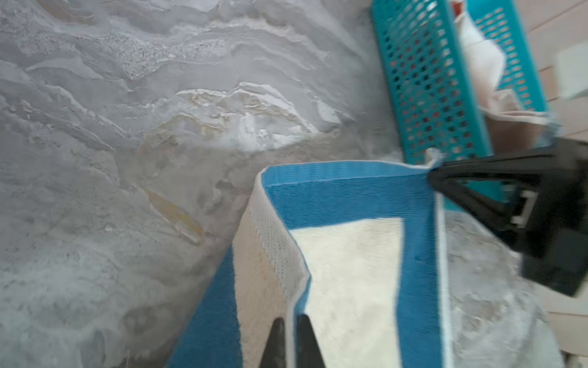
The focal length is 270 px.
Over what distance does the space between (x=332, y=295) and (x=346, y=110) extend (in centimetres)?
18.7

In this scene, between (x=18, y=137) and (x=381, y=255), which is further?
(x=381, y=255)

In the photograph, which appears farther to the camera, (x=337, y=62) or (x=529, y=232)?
(x=337, y=62)

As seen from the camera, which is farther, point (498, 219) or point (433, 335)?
point (433, 335)

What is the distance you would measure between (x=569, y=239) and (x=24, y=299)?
1.025 ft

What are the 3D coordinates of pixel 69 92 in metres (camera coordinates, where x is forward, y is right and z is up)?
(0.170, -0.144, 0.055)

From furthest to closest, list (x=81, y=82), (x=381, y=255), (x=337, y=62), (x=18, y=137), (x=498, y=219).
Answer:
(x=337, y=62)
(x=381, y=255)
(x=498, y=219)
(x=81, y=82)
(x=18, y=137)

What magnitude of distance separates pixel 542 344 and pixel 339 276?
1.602ft

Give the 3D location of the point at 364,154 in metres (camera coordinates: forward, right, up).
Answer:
(0.316, 0.082, 0.033)

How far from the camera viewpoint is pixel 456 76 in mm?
277

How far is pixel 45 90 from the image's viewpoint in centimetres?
16.4

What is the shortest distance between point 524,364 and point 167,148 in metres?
0.582

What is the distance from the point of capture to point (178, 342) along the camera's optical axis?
179mm

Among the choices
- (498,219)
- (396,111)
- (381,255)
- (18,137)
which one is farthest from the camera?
(396,111)

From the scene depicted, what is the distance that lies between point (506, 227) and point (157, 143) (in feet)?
0.874

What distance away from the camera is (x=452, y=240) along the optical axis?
383 millimetres

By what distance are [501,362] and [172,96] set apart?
526mm

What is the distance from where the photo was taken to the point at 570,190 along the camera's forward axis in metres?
0.172

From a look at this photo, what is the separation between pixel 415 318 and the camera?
272 mm

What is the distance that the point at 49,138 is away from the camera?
16.1cm

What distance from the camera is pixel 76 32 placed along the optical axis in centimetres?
17.8

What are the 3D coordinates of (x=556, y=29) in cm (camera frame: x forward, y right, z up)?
(47.6, 46.5, 25.6)

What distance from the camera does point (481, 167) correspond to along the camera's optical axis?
213mm
